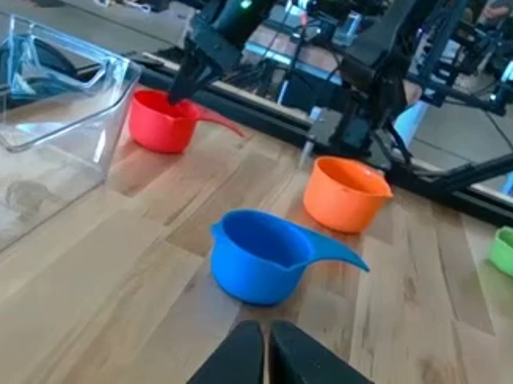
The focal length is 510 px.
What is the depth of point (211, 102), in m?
0.77
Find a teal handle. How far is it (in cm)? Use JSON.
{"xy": [330, 249], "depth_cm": 41.1}
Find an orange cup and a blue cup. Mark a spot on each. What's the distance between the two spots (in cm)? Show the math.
Orange cup: at (347, 195), depth ≈ 50.7 cm
Blue cup: at (284, 246), depth ≈ 42.1 cm
Gap across the image ≈ 9.0 cm
Depth gap = 50.7 - 42.1 = 8.6 cm
Total distance = √(gap across the image² + depth gap²) = √(9.0² + 8.6²) = 12.4 cm
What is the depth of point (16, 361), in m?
0.28
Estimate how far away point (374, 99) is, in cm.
68.6
